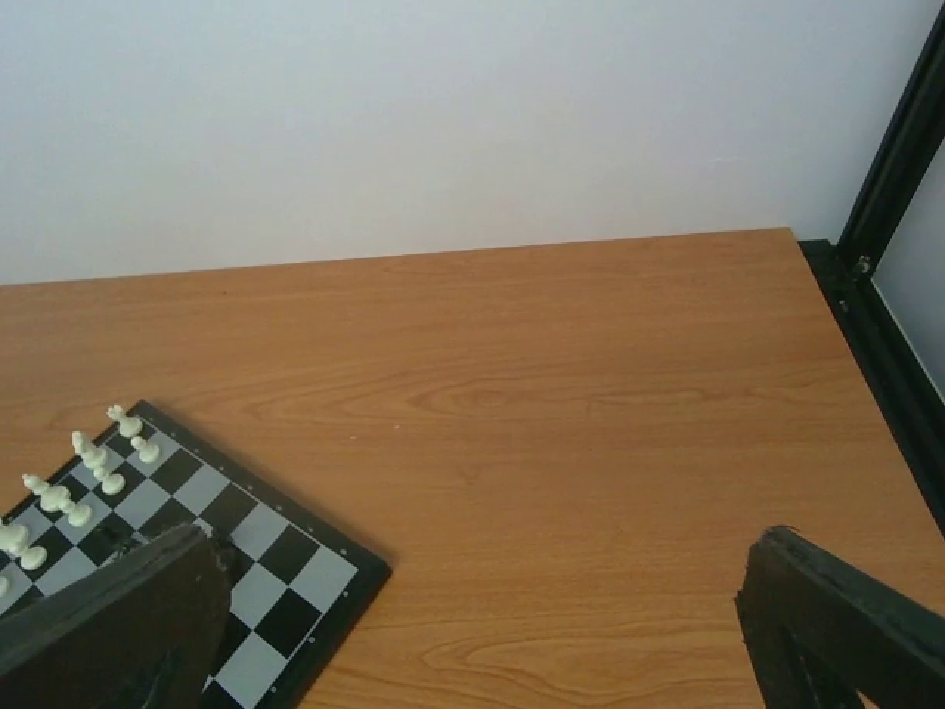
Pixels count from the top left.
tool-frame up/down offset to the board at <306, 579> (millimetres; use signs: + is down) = 219
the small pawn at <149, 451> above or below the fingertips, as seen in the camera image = above
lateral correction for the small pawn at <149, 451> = left
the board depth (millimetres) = 370
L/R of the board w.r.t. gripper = left
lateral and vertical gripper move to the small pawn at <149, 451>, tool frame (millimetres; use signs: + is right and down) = -260, 192
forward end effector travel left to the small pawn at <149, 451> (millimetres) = 296
